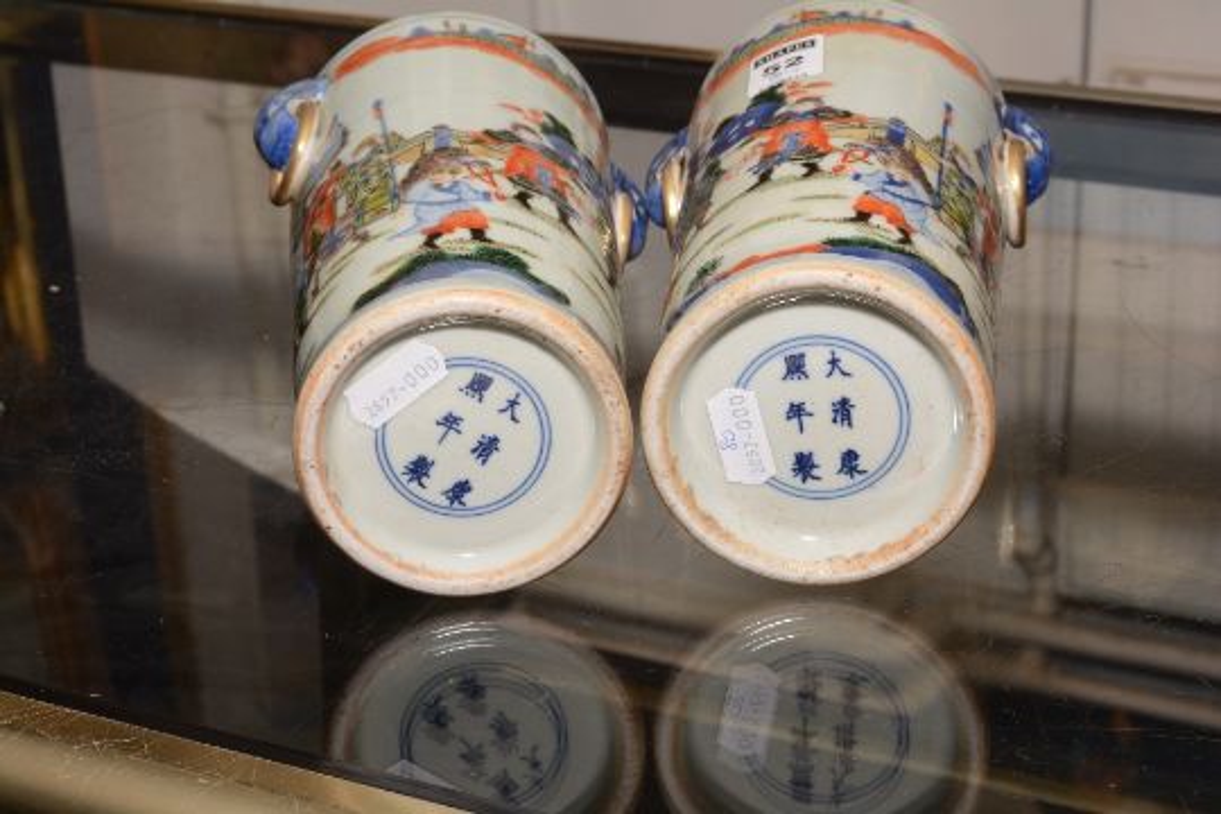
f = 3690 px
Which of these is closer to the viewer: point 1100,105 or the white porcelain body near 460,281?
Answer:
The white porcelain body near 460,281
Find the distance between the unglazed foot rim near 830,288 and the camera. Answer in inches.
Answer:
41.1 in
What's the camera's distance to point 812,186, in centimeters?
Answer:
106.6 cm
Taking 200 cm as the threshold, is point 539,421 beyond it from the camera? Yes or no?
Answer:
No
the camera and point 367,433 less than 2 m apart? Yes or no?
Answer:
Yes
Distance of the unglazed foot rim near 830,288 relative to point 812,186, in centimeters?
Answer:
3.8 cm
